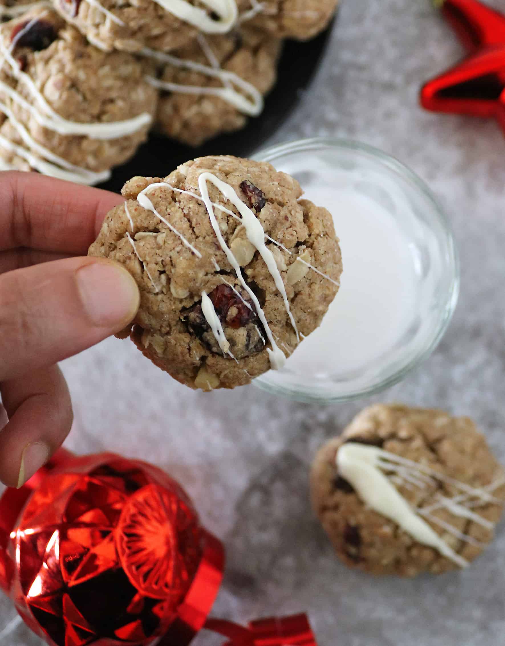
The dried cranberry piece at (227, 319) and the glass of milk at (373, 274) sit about 9 cm from each other.
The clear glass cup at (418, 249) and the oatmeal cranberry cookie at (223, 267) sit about 10 cm from each other.
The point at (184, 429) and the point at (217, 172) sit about 13 cm from each other.
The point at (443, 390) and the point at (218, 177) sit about 14 cm from each other.
